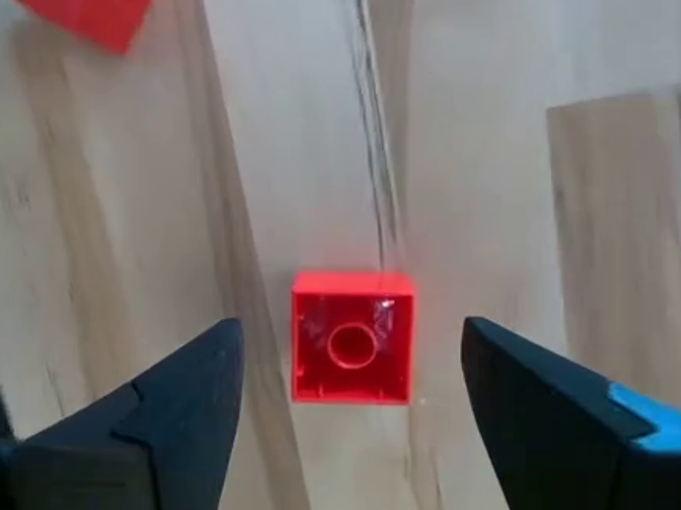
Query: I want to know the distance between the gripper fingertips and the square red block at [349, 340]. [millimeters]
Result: 27 mm.
